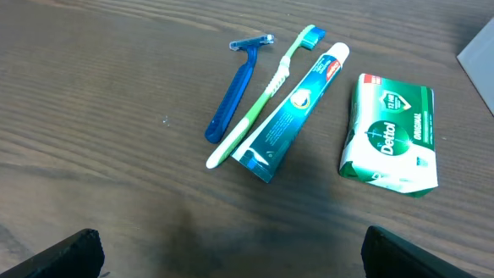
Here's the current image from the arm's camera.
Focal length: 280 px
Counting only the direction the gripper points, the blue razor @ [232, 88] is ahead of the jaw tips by 16.5 centimetres.
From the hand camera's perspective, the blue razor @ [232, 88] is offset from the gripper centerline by 1.1 centimetres up.
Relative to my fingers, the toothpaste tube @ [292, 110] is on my right.
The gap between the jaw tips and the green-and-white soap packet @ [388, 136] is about 15.1 centimetres.
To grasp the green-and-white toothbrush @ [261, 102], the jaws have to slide right.
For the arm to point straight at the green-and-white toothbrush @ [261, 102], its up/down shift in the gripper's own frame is 0.2 centimetres up.
